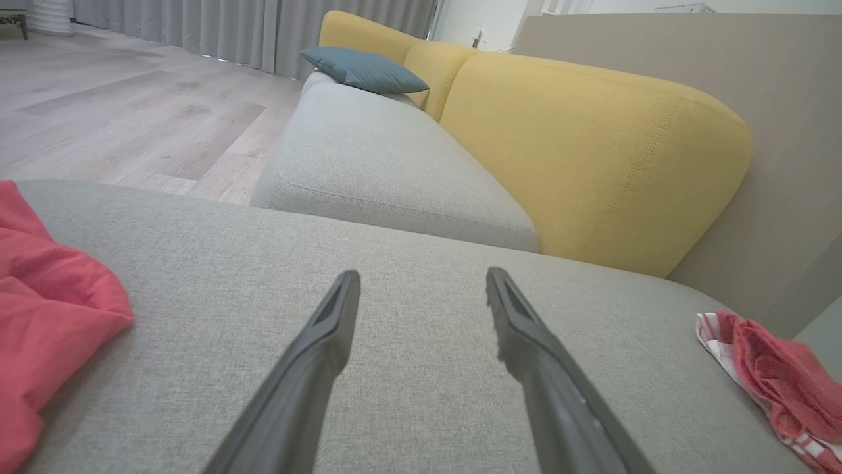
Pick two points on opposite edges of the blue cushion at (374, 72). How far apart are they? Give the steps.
Real span ≈ 65.1 cm
Endpoints: (300, 52), (428, 87)
Span in pixels = √((428 − 300)² + (87 − 52)²) = 133 px
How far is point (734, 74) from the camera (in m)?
0.683
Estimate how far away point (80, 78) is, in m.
1.487
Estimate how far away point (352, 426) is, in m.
0.172
